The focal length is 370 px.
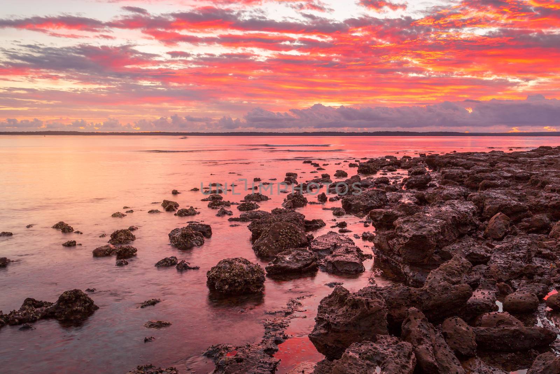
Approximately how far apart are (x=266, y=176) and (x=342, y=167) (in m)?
16.4

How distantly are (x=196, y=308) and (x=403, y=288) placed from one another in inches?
226

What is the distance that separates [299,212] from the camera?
2306cm

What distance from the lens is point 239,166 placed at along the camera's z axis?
60344mm

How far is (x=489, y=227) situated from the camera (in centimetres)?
1511

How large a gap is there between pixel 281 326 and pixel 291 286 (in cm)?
274

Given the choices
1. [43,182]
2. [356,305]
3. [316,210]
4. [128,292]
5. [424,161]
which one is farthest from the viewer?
[424,161]

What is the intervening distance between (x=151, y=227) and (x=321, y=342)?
15.1m

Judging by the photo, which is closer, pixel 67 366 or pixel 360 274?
pixel 67 366

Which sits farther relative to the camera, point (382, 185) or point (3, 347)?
point (382, 185)

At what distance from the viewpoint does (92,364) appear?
7.94 metres

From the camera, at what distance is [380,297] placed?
8.48 m

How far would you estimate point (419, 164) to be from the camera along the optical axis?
52438 millimetres

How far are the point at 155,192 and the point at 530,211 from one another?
28.3 metres

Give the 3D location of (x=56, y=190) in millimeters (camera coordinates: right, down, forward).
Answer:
(-21455, 370, 35344)

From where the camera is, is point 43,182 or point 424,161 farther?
point 424,161

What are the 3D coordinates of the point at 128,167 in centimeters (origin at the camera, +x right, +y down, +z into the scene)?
(-2509, -330, 6078)

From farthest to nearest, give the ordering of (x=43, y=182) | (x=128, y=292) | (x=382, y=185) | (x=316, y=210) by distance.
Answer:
(x=43, y=182), (x=382, y=185), (x=316, y=210), (x=128, y=292)

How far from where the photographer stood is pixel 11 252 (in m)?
15.9

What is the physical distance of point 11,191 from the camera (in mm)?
34688

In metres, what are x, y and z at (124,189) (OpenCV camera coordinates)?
(-15.23, 0.24, 35.91)

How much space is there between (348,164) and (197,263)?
48727 millimetres

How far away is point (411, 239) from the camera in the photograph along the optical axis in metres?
12.2
